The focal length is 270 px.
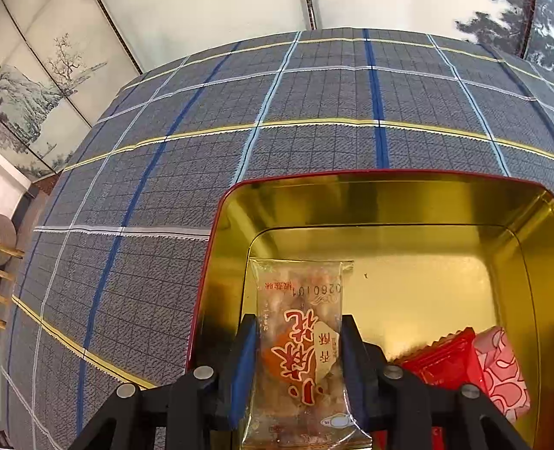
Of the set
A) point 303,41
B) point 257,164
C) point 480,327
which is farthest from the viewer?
point 303,41

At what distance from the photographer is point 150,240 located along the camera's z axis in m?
0.187

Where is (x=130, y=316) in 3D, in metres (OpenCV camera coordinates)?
(-0.104, 0.060, 0.157)

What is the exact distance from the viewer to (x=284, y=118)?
0.222m

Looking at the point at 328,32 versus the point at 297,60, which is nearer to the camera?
the point at 297,60

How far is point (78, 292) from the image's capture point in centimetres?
18.4

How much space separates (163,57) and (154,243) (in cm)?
65.7

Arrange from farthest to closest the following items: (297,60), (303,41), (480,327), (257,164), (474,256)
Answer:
(303,41) > (297,60) > (257,164) > (474,256) > (480,327)

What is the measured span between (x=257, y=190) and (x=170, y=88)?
0.328 meters

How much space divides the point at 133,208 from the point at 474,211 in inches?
10.03

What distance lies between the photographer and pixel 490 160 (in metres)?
0.154

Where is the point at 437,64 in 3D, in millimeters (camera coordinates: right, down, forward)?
(188, -206, 238)

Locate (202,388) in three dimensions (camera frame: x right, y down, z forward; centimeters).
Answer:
(-2.3, 4.7, 6.5)

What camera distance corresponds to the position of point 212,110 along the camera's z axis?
262 mm

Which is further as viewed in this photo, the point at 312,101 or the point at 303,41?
the point at 303,41

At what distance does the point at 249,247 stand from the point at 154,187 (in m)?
0.133

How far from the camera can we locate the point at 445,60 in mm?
242

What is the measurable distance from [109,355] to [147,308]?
5.2cm

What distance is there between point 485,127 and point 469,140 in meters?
0.035

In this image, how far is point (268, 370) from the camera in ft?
0.314

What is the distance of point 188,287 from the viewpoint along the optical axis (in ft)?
0.522

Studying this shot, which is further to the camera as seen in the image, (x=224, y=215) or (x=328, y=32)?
(x=328, y=32)

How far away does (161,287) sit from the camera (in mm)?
164
